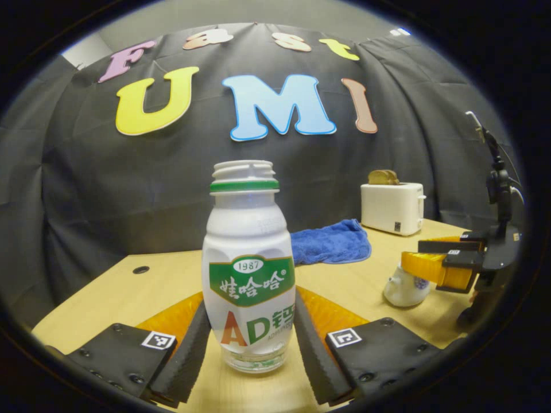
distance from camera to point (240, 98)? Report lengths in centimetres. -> 45.1 centimetres
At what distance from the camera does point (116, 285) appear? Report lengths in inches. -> 10.6 inches
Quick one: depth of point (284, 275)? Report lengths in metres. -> 0.090 metres
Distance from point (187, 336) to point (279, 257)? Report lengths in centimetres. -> 7.1 centimetres
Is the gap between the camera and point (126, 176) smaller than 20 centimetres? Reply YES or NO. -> NO
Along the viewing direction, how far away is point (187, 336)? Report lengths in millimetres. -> 64 millimetres
